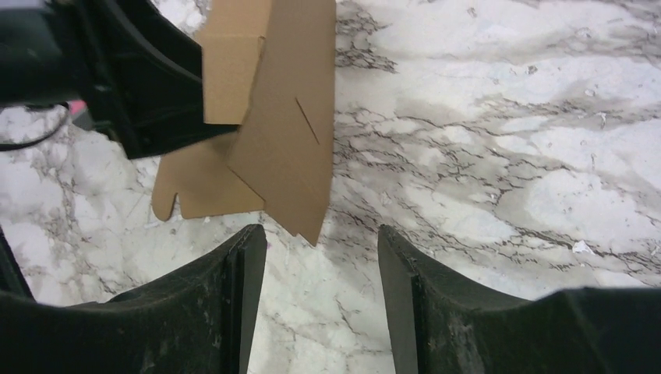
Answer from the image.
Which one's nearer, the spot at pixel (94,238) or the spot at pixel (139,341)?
The spot at pixel (139,341).

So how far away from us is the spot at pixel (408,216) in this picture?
Around 23.9 cm.

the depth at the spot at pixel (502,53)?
Around 26.2 cm.

